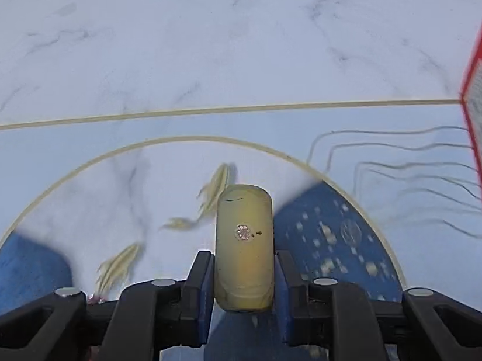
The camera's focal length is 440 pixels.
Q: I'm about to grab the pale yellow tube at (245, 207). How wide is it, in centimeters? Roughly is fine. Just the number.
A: 2
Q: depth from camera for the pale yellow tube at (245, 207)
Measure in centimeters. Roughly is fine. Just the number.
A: 15
